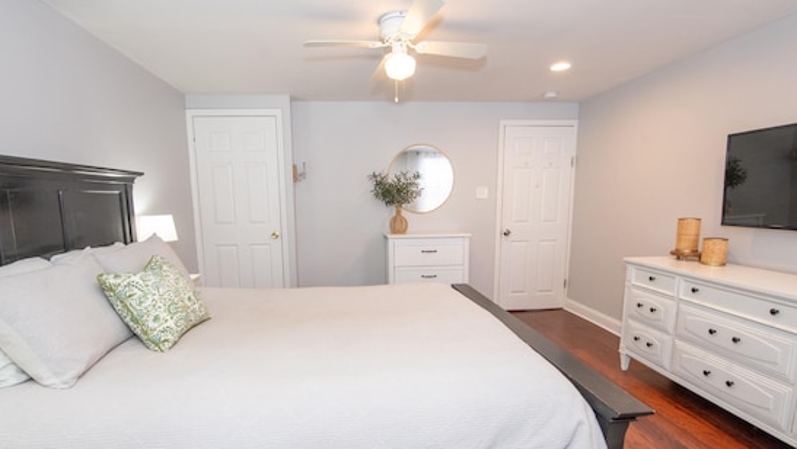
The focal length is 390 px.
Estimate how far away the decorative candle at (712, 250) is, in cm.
247.5
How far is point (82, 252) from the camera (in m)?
1.65
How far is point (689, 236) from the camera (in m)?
2.67
